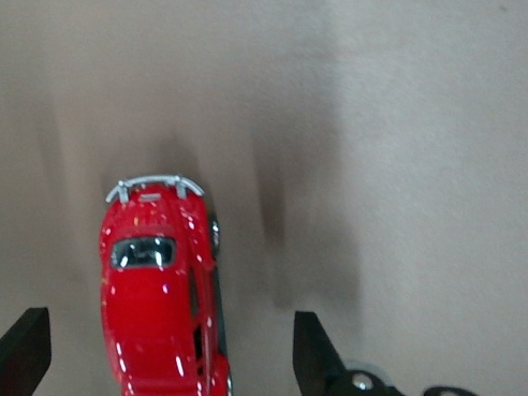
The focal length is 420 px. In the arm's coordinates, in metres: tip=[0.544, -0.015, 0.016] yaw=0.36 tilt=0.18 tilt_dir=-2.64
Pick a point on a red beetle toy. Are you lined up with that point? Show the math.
Red beetle toy: pixel (161, 309)
Going straight down, the gripper lands at: (176, 321)
Gap right in the picture ≈ 0.000 m
Gap up in the picture ≈ 0.013 m
Picture right, in the arm's axes = (cos(yaw), sin(yaw)) = (cos(0.36), sin(0.36)) = (0.936, 0.352)
Picture up, in the arm's axes = (-sin(yaw), cos(yaw)) = (-0.352, 0.936)
Move = gap right × picture right + gap up × picture up = 0.000 × (0.936, 0.352) + 0.013 × (-0.352, 0.936) = (-0.005, 0.012) m
Target = tip + move = (0.544, -0.015) + (-0.005, 0.012) = (0.539, -0.003) m
Length of the move = √((-0.005)² + 0.012²) = 0.013 m
Lined up (within 0.02 m)? 0.013 < 0.02, so yes
